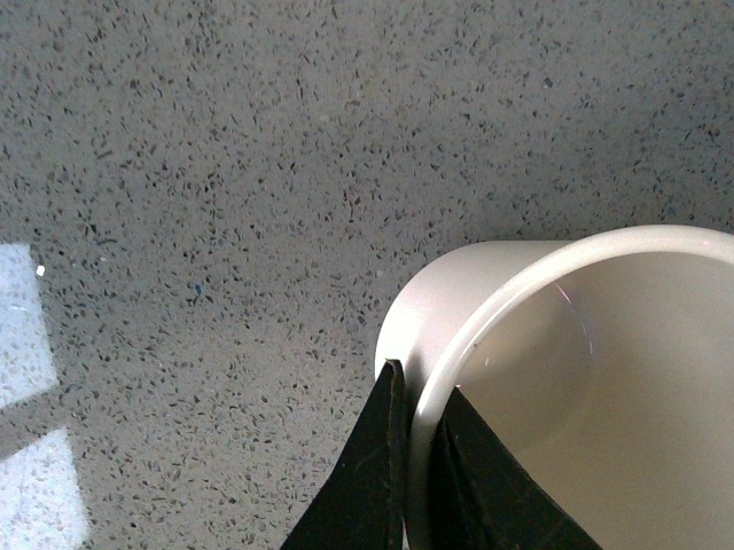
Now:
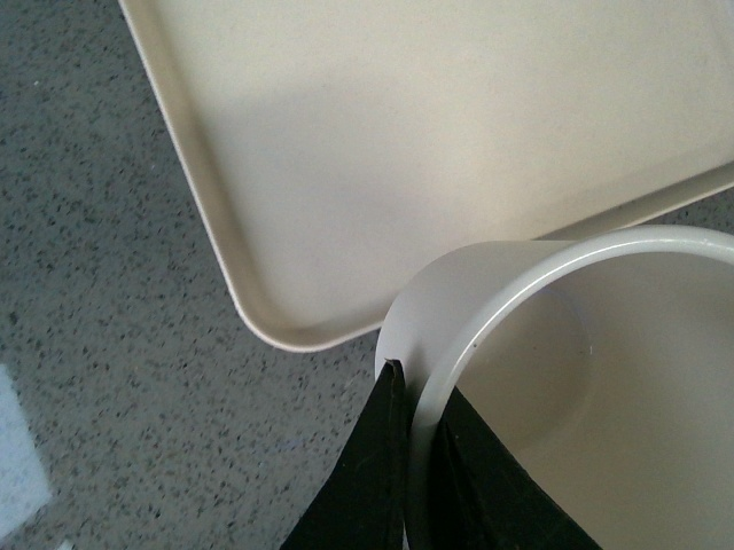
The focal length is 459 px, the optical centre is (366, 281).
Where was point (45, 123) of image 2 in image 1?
out of view
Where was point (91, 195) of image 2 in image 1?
out of view
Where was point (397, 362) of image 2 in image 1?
on the gripper
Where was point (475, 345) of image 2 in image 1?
moved
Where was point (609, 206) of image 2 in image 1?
out of view
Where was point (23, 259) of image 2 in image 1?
out of view
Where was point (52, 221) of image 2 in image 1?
out of view
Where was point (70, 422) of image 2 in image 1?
out of view
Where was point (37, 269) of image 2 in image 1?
out of view
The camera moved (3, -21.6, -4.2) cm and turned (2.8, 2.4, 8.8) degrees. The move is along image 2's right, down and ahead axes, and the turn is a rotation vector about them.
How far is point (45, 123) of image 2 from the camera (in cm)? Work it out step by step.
Match in image 1: out of view, so can't triangulate
Estimated depth ~ 21.6 cm
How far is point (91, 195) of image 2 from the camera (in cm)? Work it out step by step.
Match in image 1: out of view, so can't triangulate
Estimated depth ~ 21.6 cm
